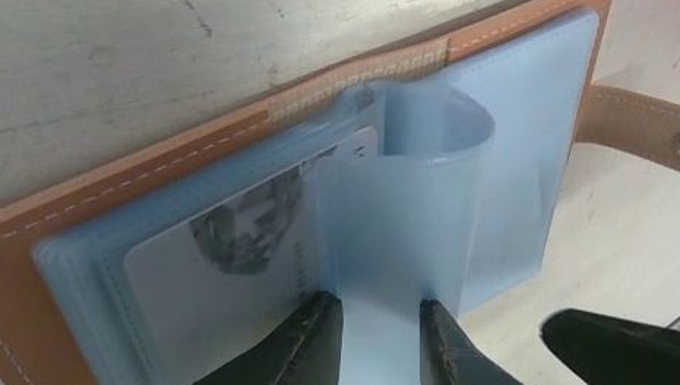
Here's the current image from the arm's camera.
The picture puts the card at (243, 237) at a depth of 12.3 cm.
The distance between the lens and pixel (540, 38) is 14.8 cm.
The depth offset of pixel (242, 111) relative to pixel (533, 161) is -5.0 cm.
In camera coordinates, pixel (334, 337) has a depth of 13.9 cm.
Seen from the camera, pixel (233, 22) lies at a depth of 10.9 cm.
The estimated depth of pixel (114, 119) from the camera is 10.5 cm.
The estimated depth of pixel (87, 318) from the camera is 10.9 cm.
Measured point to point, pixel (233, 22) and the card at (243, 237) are 3.9 cm apart.
